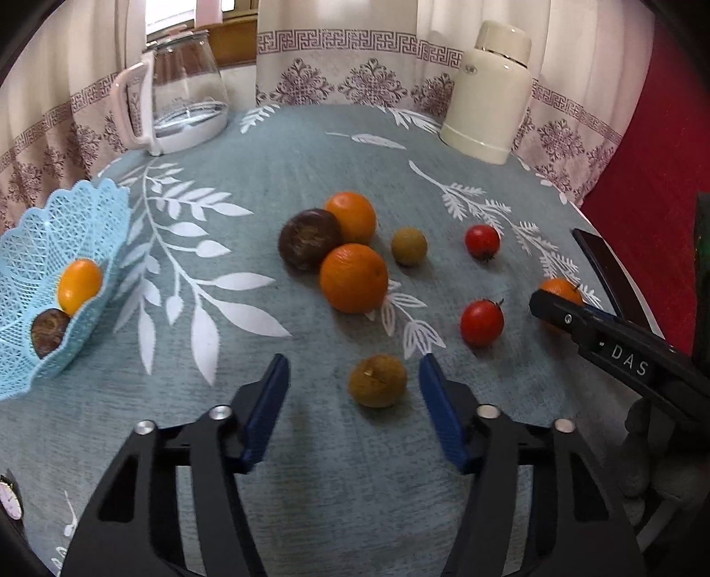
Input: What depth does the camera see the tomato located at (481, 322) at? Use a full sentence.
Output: The tomato located at (481, 322) is at a depth of 14.4 cm.
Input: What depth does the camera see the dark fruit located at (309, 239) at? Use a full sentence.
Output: The dark fruit located at (309, 239) is at a depth of 16.7 cm.
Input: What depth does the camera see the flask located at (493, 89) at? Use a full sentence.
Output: The flask located at (493, 89) is at a depth of 27.8 cm.
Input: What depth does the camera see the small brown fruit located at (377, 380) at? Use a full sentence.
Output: The small brown fruit located at (377, 380) is at a depth of 11.7 cm.
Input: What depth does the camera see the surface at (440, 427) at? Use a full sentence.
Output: The surface at (440, 427) is at a depth of 8.3 cm.
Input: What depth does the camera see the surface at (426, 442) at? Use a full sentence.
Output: The surface at (426, 442) is at a depth of 11.6 cm.
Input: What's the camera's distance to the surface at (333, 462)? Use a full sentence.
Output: The surface at (333, 462) is at a depth of 10.7 cm.
